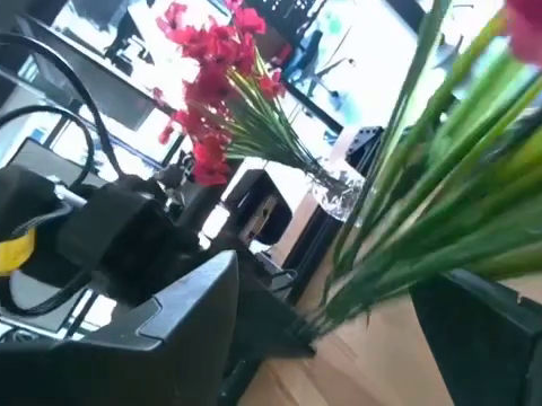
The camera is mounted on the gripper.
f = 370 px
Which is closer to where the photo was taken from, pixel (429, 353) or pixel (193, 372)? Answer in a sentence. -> Between pixel (429, 353) and pixel (193, 372), the one that comes first in depth is pixel (193, 372).
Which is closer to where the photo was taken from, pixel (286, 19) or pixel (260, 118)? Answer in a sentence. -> Between pixel (286, 19) and pixel (260, 118), the one that comes first in depth is pixel (260, 118).
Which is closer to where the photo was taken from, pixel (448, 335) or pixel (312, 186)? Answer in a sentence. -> Between pixel (448, 335) and pixel (312, 186), the one that comes first in depth is pixel (448, 335).
